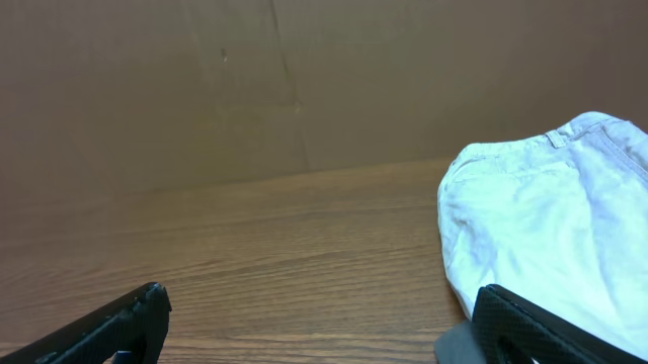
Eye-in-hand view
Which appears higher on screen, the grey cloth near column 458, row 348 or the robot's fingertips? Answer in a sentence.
The robot's fingertips are higher in the photo.

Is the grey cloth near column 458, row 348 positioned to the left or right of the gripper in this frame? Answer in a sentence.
From the hand's current position, the grey cloth near column 458, row 348 is to the right.

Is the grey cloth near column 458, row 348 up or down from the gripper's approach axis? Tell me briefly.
It's down in the gripper's frame.

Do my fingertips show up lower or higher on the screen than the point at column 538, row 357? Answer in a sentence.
The fingertips are higher in the image.

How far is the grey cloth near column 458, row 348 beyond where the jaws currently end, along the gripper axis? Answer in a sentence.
The gripper's remaining advance to be level with the grey cloth near column 458, row 348 is 10.4cm.

